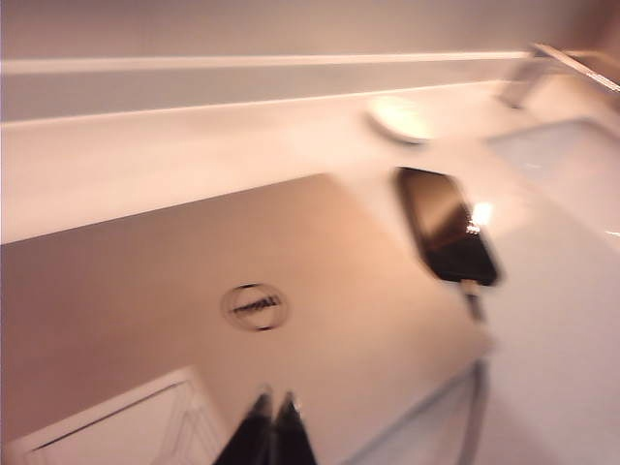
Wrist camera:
> is the camera less than 200 mm away from the surface at 153,260
No
> Depth estimate for the pale basin @ 572,165, please. Report lengths in millimeters. No need to be exact.
715 mm
> If I'm looking through this camera, how far away is the surface at 492,293? Report lengths in millimeters. No need to be exact.
433 mm
> From the camera, how far is the surface at 319,333? Report lengths in millimeters. No need to be exact.
313 mm
